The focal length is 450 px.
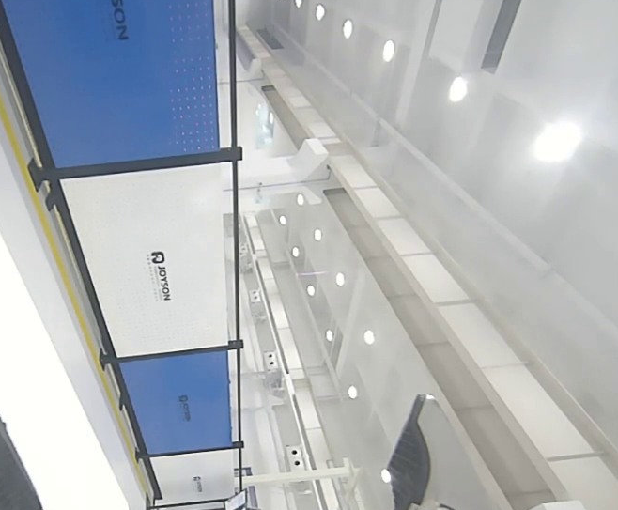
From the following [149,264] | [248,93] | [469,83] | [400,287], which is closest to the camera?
[149,264]

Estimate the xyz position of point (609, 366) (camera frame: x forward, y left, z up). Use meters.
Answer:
(3.365, -2.019, -0.794)

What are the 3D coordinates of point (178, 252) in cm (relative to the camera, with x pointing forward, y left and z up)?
(248.6, 74.3, 3.5)

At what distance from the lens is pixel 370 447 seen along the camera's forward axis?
4949 mm

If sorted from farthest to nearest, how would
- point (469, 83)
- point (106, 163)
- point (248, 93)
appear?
point (248, 93)
point (469, 83)
point (106, 163)

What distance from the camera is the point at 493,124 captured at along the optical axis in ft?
13.904

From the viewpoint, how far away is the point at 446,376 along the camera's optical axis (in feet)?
14.590

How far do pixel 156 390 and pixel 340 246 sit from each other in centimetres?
369.3

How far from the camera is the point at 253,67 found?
7164mm

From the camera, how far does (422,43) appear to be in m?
4.898

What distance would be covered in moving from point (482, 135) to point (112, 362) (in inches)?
140.03

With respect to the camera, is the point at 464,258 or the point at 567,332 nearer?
the point at 567,332

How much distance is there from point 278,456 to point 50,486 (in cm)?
485.9

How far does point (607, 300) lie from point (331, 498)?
3.182 metres

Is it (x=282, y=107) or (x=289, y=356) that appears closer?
(x=289, y=356)

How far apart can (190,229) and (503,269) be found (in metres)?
2.880

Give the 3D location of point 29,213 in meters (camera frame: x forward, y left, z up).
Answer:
(1.998, 1.375, 0.244)

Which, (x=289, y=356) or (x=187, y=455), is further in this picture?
(x=289, y=356)

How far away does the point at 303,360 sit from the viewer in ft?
19.575

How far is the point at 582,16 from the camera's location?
3477mm

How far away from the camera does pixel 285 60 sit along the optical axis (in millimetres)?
7599

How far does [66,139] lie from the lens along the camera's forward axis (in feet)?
6.902

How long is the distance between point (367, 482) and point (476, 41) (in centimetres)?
418.7
